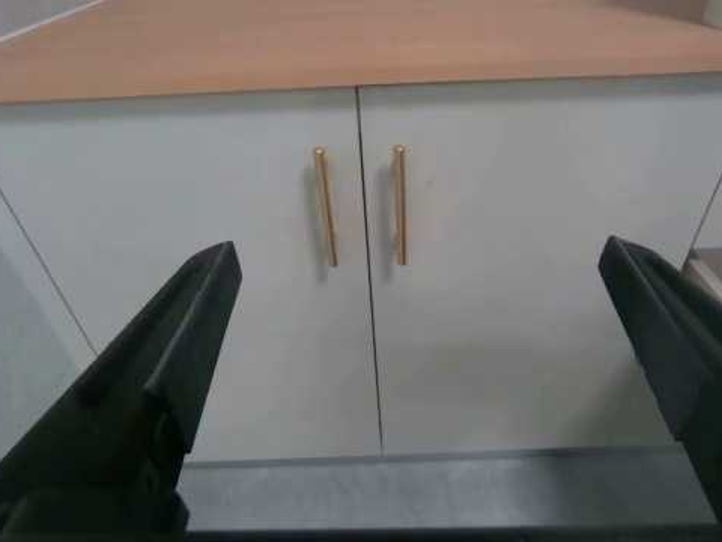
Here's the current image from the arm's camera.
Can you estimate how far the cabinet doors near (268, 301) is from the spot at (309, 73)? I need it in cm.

Around 30 cm.

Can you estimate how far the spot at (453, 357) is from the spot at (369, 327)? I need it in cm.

Around 14 cm.

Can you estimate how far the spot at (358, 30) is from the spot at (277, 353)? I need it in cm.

Around 43 cm.

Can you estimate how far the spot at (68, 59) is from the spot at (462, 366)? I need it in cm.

Around 61 cm.

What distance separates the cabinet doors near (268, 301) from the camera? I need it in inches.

Maybe 25 in.

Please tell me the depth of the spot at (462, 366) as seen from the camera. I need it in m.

Roughly 0.72 m.

